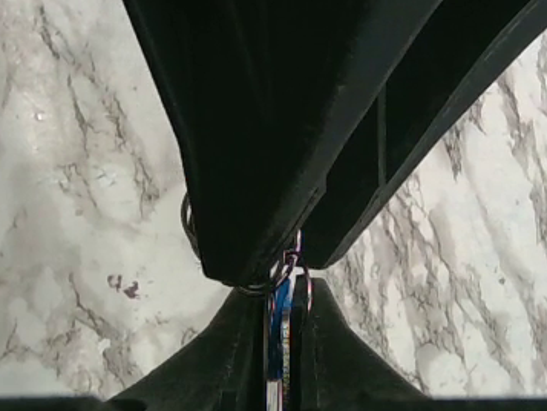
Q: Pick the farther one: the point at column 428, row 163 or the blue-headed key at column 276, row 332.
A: Looks like the point at column 428, row 163.
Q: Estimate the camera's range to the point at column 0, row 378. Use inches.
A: I'd estimate 12.6 inches.
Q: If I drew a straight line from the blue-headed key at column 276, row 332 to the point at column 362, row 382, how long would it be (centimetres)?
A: 4.4 centimetres
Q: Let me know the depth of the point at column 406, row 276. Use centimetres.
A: It's 46.5 centimetres away.
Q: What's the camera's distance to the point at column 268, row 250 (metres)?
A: I'd say 0.114 metres.
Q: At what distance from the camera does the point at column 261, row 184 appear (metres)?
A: Close to 0.106 metres.
